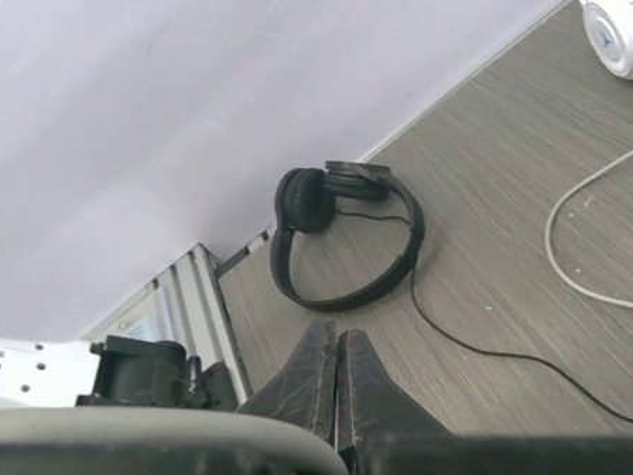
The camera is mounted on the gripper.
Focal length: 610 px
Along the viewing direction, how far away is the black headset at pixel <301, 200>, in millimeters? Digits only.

619

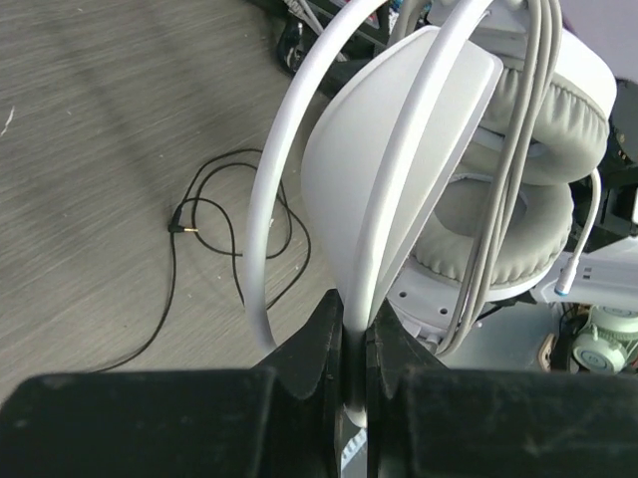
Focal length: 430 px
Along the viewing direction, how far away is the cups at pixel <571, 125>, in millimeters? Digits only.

186

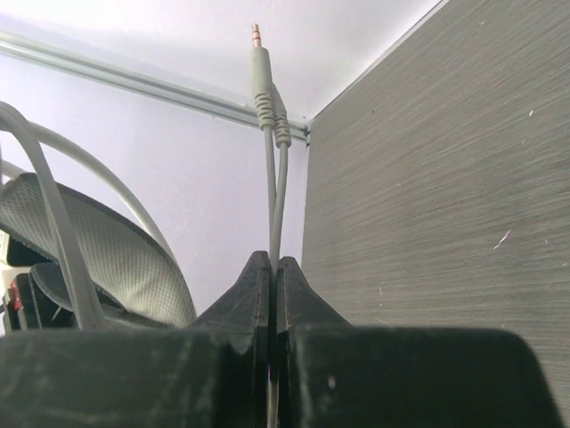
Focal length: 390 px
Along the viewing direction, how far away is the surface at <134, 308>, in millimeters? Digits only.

201

